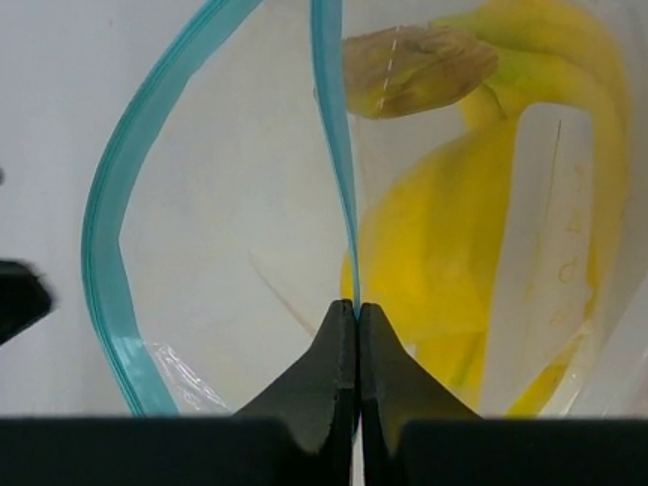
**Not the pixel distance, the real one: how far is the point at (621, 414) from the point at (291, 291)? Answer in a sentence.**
The distance of the point at (621, 414) from the point at (291, 291) is about 23.5 centimetres.

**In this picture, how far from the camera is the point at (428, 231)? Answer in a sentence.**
The estimated depth of the point at (428, 231) from the camera is 20.4 centimetres.

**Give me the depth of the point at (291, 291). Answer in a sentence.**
The image puts the point at (291, 291) at a depth of 36.6 centimetres.

